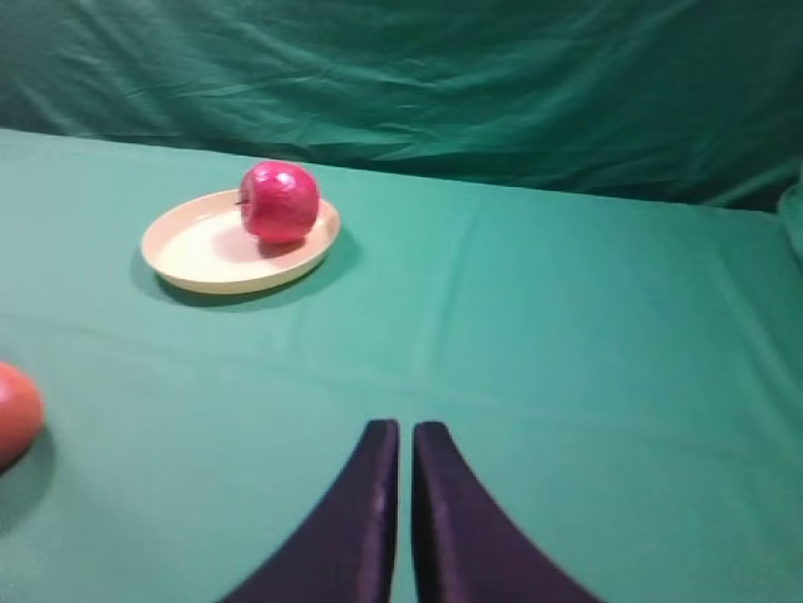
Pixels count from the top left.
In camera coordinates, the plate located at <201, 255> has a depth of 60.0 centimeters.
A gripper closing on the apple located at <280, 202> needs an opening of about 7.2 centimeters.
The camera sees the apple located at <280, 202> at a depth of 55.8 centimeters.
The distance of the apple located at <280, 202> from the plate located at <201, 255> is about 10.4 centimeters.
